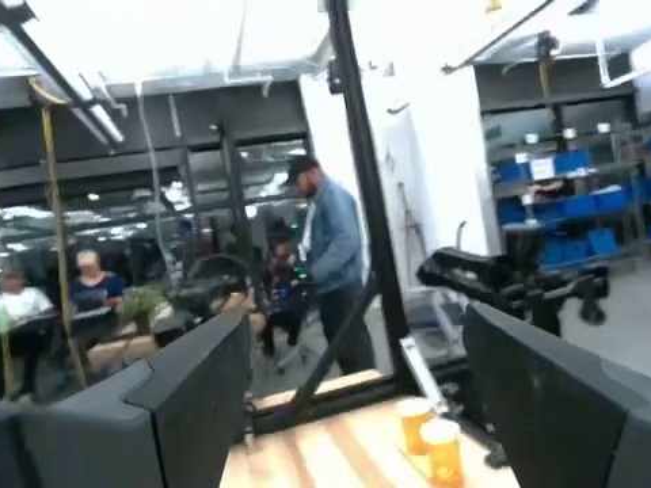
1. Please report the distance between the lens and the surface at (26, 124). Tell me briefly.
The depth of the surface at (26, 124) is 13.5 feet.
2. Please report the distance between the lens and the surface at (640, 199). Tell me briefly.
The depth of the surface at (640, 199) is 15.9 feet.
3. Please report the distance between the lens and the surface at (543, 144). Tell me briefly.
The depth of the surface at (543, 144) is 15.8 feet.
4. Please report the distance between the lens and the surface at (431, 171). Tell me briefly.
The depth of the surface at (431, 171) is 12.6 feet.
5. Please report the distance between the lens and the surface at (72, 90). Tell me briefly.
The depth of the surface at (72, 90) is 11.0 feet.
